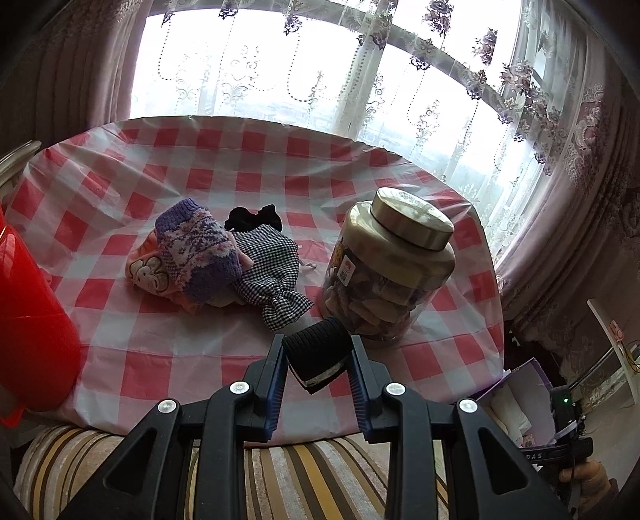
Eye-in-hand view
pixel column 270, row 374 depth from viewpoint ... 8.3 cm
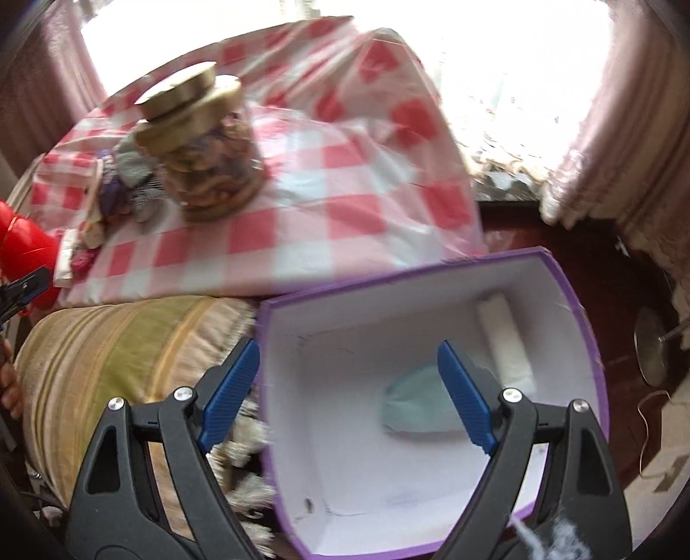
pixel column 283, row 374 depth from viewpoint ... 23.7 cm
